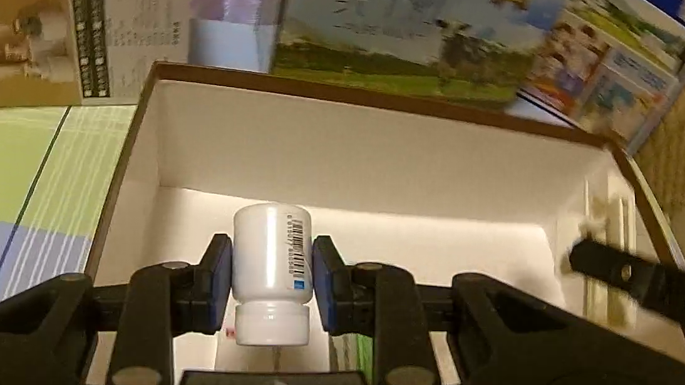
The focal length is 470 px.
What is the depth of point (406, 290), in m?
0.090
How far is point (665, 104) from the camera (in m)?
0.411
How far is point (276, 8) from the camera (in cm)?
37.0
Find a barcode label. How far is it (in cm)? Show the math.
Location: (295, 230)
Opposite edges: (295, 219), (299, 287)
Size in pixels = sqrt((299 - 295)**2 + (287 - 219)**2) = 68 px
Real size ~ 2.2 cm
Distance = focal length * real size / size in pixels = 470 * 2.2 / 68 = 15.2 cm
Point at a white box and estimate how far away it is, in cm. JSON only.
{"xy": [76, 1], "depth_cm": 31.6}
